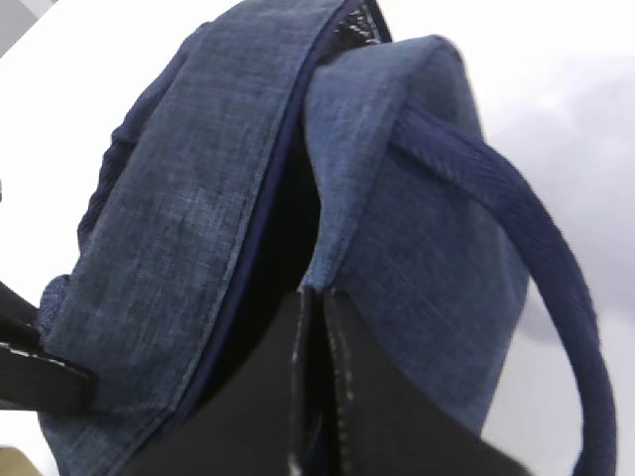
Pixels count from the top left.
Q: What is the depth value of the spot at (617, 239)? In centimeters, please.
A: The spot at (617, 239) sits about 30.2 centimeters away.
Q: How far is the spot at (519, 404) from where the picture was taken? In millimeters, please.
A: 277 millimeters or so.
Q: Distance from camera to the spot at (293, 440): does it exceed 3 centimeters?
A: yes
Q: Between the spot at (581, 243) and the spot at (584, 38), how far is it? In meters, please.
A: About 0.180 meters, straight-line.
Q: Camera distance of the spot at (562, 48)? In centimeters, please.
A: I'd estimate 38.7 centimeters.
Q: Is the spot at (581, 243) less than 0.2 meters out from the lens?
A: no
